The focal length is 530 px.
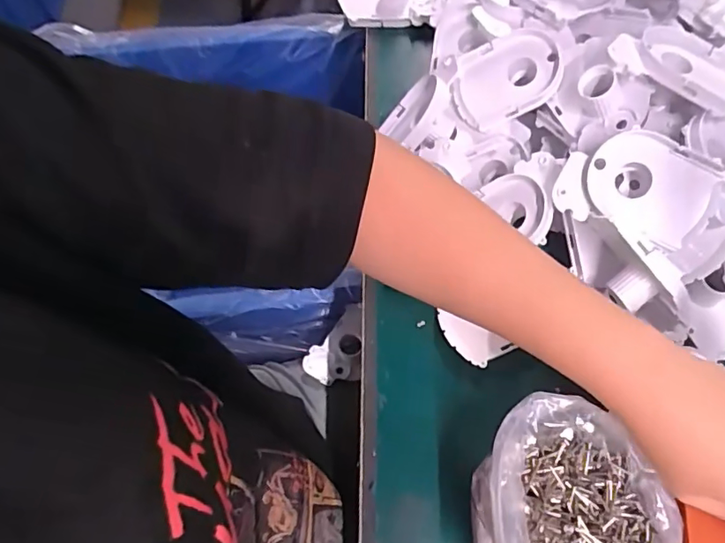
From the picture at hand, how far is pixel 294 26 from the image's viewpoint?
0.775m

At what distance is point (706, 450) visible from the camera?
0.731 ft

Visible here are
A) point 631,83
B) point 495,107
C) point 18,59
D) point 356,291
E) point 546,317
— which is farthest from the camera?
point 356,291

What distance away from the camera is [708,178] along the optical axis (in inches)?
13.03

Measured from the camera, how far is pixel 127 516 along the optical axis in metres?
0.213

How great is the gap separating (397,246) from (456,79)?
0.630 feet

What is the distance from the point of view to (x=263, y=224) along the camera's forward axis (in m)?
0.264

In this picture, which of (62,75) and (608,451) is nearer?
(62,75)

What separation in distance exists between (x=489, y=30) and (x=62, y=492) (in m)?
0.433

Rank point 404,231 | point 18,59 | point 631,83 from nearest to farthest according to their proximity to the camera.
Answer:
point 18,59
point 404,231
point 631,83

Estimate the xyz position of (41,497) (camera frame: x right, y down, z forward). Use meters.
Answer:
(-0.112, 0.082, 0.203)

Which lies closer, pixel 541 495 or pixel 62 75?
pixel 62 75

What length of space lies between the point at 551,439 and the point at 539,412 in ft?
0.063

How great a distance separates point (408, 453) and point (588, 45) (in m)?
0.336

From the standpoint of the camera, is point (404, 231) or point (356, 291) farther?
point (356, 291)

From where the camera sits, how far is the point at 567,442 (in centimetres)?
28.4

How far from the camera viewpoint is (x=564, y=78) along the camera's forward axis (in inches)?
16.26

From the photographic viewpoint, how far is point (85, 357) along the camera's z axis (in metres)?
0.226

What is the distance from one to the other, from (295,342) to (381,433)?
270 mm

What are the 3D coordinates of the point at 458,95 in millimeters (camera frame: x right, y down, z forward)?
(80, -139, 435)

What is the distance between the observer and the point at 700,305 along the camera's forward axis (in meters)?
0.373

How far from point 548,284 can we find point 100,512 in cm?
21.5

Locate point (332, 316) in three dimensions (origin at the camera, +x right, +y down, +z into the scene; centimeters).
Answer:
(-3.0, 5.3, 60.6)
